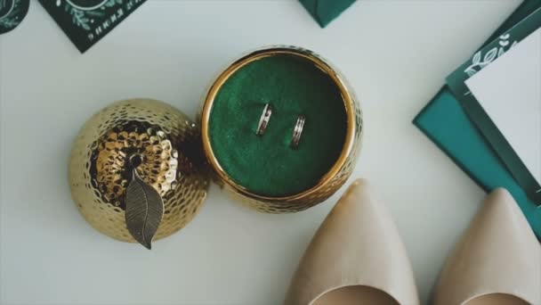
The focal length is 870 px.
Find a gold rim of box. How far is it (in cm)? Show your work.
Position in the image: (258, 56)
Endpoints: (201, 119), (354, 122)
Apparent span = √((354 − 201)² + (122 − 119)²) = 153 px
Actual span ≈ 9.1 cm
Distance = focal length × actual span ÷ apparent span = 870 × 9.1 ÷ 153 = 51.7 cm
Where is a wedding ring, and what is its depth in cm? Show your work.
Position in the image: (297, 131)
Endpoints: (294, 148), (302, 115)
Apparent span = √((302 − 294)² + (148 − 115)²) = 34 px
Actual span ≈ 2.0 cm
Distance = focal length × actual span ÷ apparent span = 870 × 2.0 ÷ 34 = 51.2 cm
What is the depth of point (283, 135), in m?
0.520
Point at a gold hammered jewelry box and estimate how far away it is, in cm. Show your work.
Position in the image: (230, 145)
Endpoints: (72, 191), (358, 105)
Apparent span = √((358 − 72)² + (191 − 105)²) = 299 px
Actual span ≈ 17.9 cm
Distance = focal length × actual span ÷ apparent span = 870 × 17.9 ÷ 299 = 52.1 cm
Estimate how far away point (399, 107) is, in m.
0.582
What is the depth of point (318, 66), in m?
0.519
